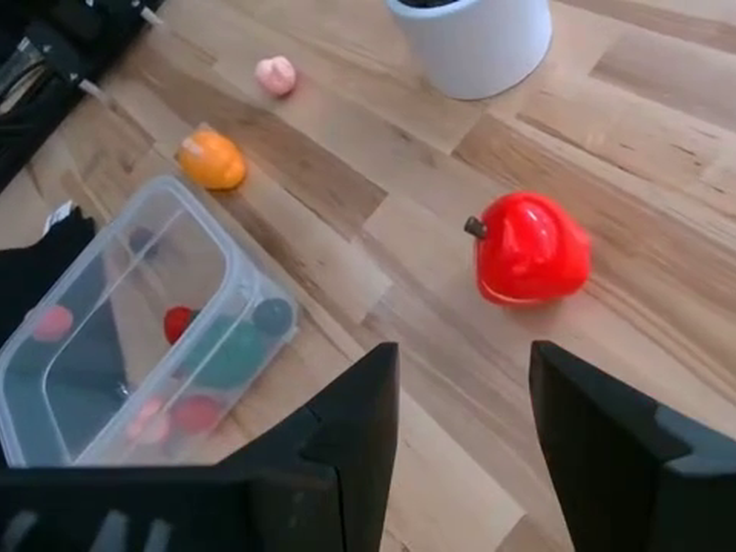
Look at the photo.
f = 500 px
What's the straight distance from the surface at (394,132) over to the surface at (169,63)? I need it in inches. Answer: 12.8 in.
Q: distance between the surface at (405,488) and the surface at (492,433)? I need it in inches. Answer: 2.2 in.
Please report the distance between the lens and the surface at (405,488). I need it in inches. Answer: 10.5 in.
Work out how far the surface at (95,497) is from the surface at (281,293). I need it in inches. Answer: 11.5 in.
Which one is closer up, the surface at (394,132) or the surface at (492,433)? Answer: The surface at (492,433).
